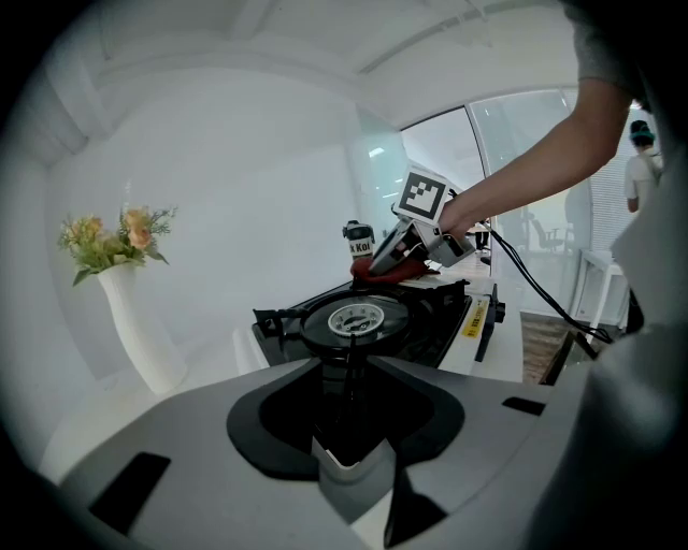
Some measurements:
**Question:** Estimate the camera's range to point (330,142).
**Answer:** 1.083 m

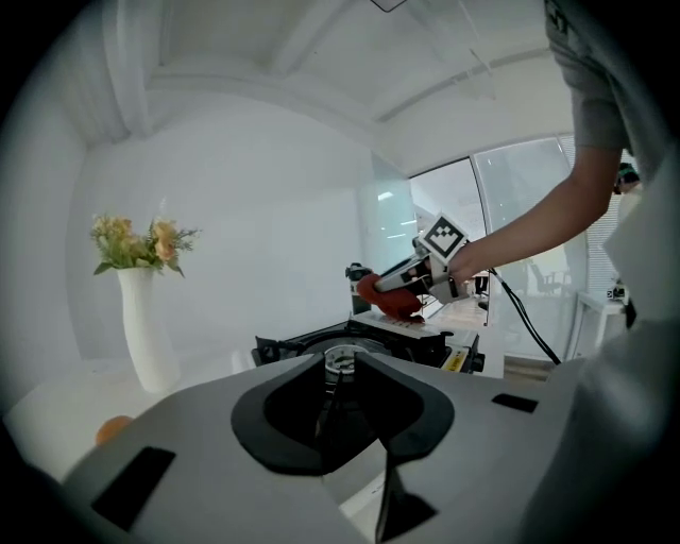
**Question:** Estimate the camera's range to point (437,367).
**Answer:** 0.154 m

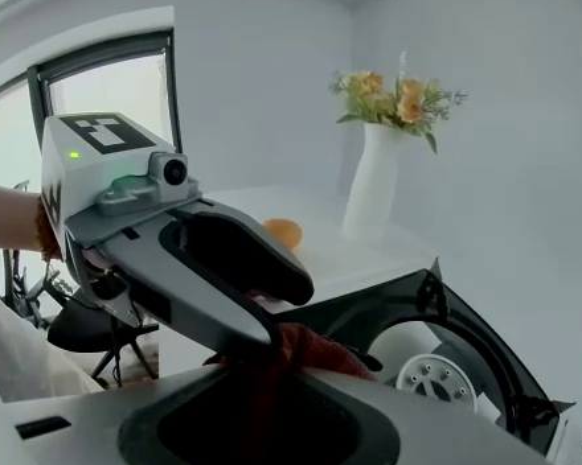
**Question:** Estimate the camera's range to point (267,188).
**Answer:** 0.763 m

